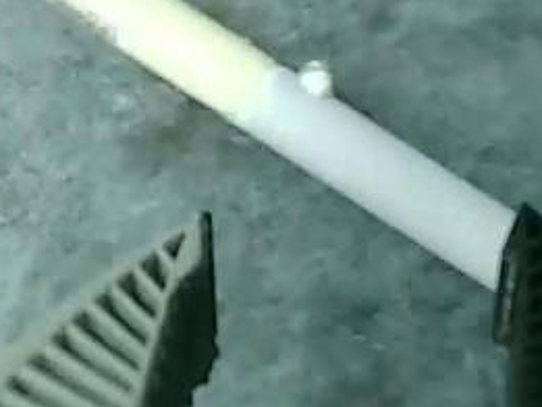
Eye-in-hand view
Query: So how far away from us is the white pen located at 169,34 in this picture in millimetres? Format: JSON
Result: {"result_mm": 151}
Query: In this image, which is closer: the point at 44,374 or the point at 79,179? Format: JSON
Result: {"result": "point at 44,374"}
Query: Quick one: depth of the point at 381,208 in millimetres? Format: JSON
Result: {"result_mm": 146}
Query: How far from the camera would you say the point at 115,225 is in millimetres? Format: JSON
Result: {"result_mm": 156}
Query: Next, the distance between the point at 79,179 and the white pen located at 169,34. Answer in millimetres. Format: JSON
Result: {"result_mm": 29}
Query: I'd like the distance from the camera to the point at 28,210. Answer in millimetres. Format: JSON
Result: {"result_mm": 158}
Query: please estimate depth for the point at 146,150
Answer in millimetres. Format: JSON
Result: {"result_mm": 157}
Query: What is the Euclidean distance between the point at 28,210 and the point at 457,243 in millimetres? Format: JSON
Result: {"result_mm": 71}
